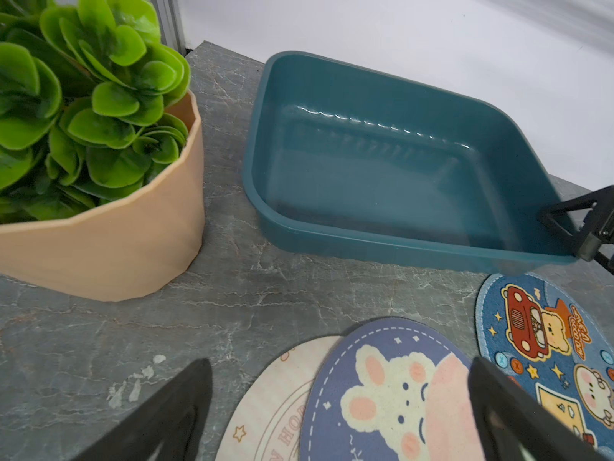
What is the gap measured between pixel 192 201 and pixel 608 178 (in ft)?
2.231

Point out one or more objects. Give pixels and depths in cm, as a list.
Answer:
- purple bunny coaster (392, 395): 21.0 cm

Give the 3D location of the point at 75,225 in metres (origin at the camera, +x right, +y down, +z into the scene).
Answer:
(-0.096, -0.002, 0.119)

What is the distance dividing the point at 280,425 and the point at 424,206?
0.264 meters

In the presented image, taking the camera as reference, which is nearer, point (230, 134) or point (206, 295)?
point (206, 295)

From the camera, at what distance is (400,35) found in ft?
1.132

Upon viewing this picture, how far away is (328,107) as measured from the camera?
349mm

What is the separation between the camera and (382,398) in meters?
0.208

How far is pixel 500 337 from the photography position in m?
0.250

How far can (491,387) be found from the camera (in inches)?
3.00

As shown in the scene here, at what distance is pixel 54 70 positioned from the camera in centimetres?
11.6

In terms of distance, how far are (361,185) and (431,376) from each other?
202 mm

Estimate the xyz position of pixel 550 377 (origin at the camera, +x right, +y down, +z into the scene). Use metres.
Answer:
(0.245, 0.138, 0.236)

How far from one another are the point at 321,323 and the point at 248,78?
350mm

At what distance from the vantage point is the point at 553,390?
0.757 feet

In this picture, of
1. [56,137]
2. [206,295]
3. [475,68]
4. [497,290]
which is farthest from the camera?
[475,68]

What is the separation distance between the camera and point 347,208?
295 mm

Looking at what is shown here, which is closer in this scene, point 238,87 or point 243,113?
point 243,113
